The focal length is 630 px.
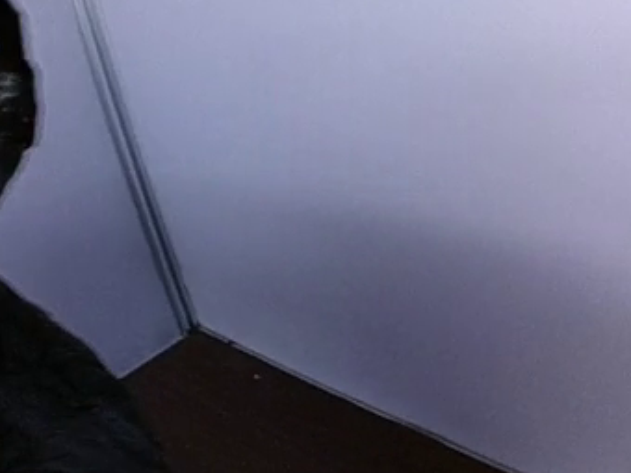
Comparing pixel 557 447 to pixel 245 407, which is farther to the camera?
pixel 245 407

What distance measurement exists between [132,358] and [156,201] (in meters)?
0.270

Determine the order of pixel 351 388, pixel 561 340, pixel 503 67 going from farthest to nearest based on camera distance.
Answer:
1. pixel 351 388
2. pixel 561 340
3. pixel 503 67

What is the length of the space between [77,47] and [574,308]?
0.793 m

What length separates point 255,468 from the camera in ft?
2.416

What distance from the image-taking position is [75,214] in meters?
0.946

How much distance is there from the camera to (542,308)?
54.1 cm

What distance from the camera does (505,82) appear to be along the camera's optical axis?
47.4 cm

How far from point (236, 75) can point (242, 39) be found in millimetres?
50

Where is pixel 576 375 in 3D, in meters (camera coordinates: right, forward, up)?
(0.243, 0.541, -0.126)

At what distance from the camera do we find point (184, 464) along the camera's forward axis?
767 mm

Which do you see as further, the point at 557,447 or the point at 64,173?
the point at 64,173

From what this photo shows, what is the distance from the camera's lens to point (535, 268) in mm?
529

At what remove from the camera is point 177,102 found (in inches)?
33.12

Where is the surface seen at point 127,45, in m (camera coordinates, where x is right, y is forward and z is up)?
(-0.273, 0.866, 0.282)

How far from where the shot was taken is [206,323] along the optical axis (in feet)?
3.546

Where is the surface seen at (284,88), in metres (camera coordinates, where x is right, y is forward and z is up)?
(-0.032, 0.667, 0.160)

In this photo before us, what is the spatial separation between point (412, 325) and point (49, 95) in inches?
24.86

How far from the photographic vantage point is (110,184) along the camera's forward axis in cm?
98.6

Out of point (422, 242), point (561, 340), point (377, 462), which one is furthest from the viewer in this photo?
point (377, 462)

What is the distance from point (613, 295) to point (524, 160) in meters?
0.134

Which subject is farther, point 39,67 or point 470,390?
point 39,67

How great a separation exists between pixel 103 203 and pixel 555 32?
2.515ft
